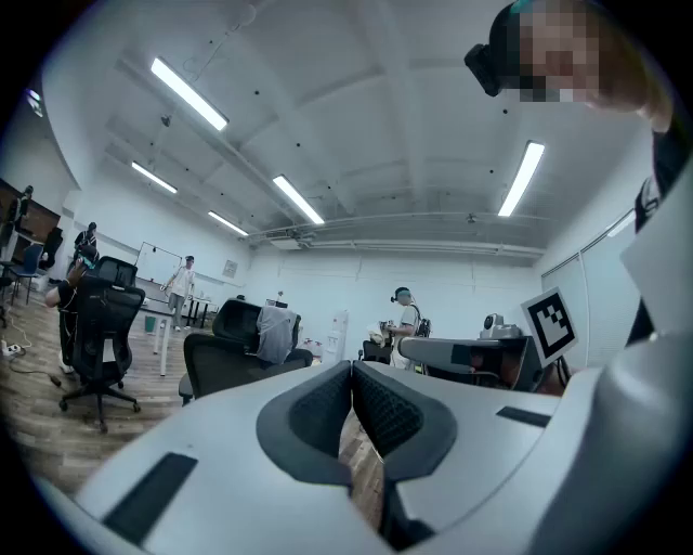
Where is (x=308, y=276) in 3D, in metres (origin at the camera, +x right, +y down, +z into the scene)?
(-1.047, -0.044, 4.199)

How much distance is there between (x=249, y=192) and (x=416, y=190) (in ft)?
12.109

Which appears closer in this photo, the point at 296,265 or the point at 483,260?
the point at 483,260

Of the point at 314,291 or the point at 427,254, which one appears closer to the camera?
the point at 427,254

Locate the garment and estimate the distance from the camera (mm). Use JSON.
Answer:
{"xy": [276, 334], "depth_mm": 457}

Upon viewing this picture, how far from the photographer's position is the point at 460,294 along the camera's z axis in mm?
2934

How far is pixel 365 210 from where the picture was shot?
3649 millimetres

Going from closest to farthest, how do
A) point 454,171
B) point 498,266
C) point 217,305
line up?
point 454,171
point 498,266
point 217,305

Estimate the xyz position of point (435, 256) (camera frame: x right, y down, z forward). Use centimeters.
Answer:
(191.1, -48.6, 330.1)

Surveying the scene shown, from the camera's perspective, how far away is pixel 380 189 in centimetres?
305.8

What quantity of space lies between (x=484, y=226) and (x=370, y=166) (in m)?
2.619

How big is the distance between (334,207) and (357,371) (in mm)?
4023

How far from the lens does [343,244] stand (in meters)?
3.534

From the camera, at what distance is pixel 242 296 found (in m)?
4.790

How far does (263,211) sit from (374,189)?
9.679 ft

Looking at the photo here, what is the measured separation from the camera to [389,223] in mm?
3494

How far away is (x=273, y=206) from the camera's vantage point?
3.716 meters

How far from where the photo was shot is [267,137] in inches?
81.11
